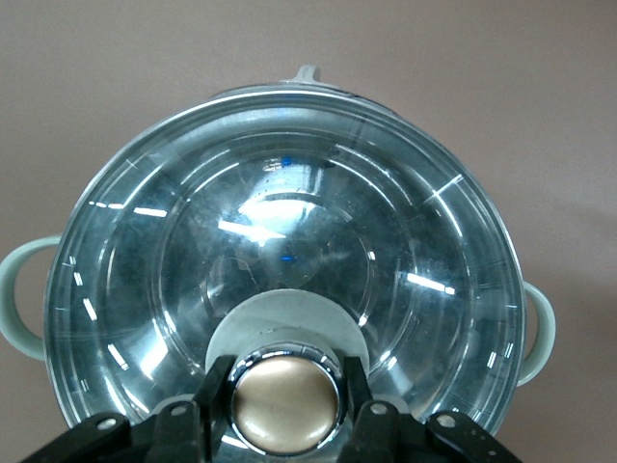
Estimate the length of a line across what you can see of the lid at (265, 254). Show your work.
Real span ≈ 22.2 cm
Edges: (58, 251), (515, 258)
Span in pixels = √((515 − 58)² + (258 − 251)²) = 457 px
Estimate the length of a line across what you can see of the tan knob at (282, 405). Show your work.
Real span ≈ 3.8 cm
Edges: (232, 405), (337, 405)
Span in pixels = 337 − 232 = 105 px
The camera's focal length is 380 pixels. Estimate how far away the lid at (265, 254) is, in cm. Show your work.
Distance from the camera = focal length × real span / span in pixels = 380 × 22.2 / 457 = 18.5 cm
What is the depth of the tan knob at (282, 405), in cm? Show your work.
Distance from the camera = focal length × real span / span in pixels = 380 × 3.8 / 105 = 13.8 cm
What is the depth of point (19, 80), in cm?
29.0
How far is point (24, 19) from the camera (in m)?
0.28
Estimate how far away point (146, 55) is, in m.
0.29
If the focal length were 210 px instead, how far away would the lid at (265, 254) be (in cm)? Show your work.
Distance from the camera = focal length × real span / span in pixels = 210 × 22.2 / 457 = 10.2 cm
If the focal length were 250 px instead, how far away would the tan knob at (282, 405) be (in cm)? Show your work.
Distance from the camera = focal length × real span / span in pixels = 250 × 3.8 / 105 = 9.0 cm
